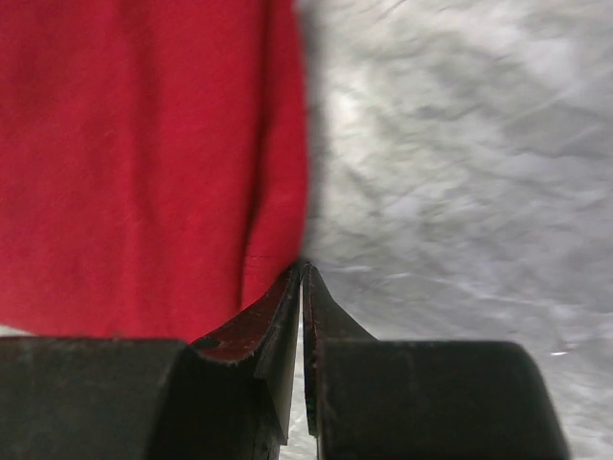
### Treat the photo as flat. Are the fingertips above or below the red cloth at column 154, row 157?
In the photo, the fingertips are below the red cloth at column 154, row 157.

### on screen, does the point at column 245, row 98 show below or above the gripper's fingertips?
The point at column 245, row 98 appears above the gripper's fingertips in the image.

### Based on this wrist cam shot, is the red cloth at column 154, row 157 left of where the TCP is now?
yep

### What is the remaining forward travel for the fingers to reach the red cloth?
10 mm from the fingertips.

